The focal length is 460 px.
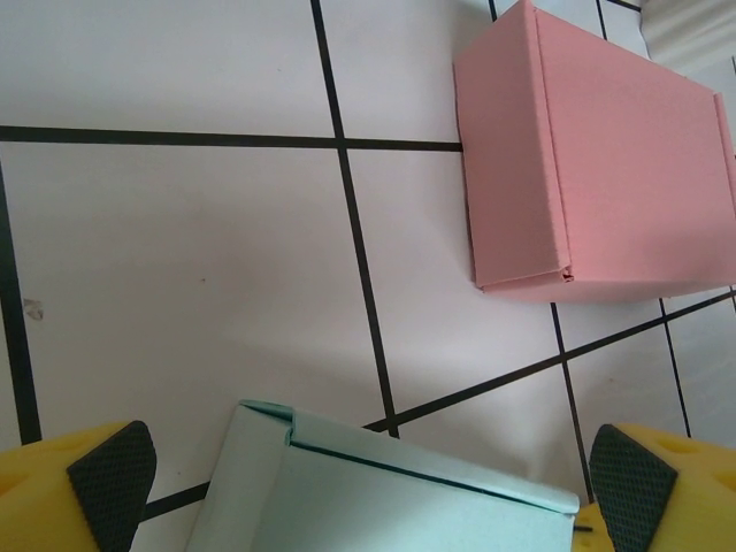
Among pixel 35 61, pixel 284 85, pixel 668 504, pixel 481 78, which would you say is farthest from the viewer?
pixel 481 78

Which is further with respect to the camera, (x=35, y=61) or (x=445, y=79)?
(x=445, y=79)

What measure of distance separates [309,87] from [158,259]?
7.9 cm

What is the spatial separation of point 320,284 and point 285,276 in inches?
0.48

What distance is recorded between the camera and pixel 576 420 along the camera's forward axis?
0.693ft

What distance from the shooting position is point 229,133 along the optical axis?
0.14 m

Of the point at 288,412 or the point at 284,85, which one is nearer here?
the point at 288,412

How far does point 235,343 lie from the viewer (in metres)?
0.13

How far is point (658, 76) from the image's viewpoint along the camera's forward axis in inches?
8.10

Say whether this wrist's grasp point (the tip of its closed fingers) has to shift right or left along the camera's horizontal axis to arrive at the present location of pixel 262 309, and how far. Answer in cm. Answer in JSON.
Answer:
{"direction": "left", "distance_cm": 3.3}

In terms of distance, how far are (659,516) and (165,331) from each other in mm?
118

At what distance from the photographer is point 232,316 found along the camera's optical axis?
0.14m

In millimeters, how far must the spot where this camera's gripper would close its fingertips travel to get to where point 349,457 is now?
13

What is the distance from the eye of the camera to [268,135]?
0.15 meters

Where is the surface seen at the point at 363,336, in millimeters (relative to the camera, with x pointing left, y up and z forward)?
(1, -20, 157)

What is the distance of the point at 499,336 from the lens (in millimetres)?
191

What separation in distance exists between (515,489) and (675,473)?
0.210 ft

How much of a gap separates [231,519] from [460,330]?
0.11m

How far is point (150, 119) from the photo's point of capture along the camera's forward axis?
0.426 ft

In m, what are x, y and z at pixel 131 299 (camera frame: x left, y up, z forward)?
(0.063, -0.006, 0.121)

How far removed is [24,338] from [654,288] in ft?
0.76

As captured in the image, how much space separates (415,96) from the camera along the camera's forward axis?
7.26 inches

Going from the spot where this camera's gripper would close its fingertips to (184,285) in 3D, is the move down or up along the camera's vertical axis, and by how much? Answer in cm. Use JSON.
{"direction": "up", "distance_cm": 3.2}

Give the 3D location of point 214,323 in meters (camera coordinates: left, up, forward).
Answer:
(0.044, -0.013, 0.132)

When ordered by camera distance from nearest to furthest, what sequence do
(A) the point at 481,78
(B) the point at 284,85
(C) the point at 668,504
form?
(C) the point at 668,504
(B) the point at 284,85
(A) the point at 481,78

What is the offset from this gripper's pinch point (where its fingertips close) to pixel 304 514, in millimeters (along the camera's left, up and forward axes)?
(14, -16, 2)

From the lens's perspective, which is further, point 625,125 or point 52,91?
point 625,125
